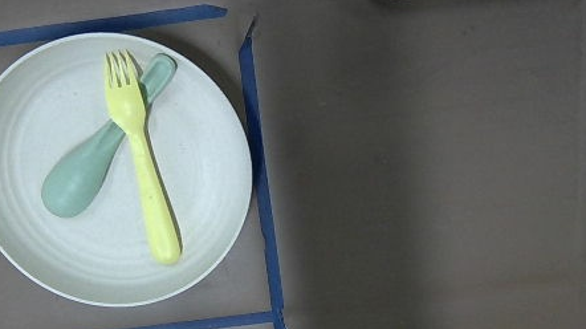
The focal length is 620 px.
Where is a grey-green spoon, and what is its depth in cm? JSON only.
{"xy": [72, 185], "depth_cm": 45.3}
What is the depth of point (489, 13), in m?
0.436
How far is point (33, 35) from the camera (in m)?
0.441
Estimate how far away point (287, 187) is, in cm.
47.4
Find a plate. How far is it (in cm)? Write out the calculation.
Position in the image: (43, 106)
Opposite edges: (109, 33), (109, 305)
Size in the image = 305 − 33 = 272 px
Actual size ≈ 20.8 cm
Depth = focal length × actual size / size in the image = 620 × 20.8 / 272 = 47.4 cm
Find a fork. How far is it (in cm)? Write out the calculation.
Position in the image: (125, 102)
Opposite edges: (113, 52), (165, 263)
Size in the image = √((165 − 113)² + (263 − 52)²) = 217 px
Actual size ≈ 15.9 cm
Depth = focal length × actual size / size in the image = 620 × 15.9 / 217 = 45.4 cm
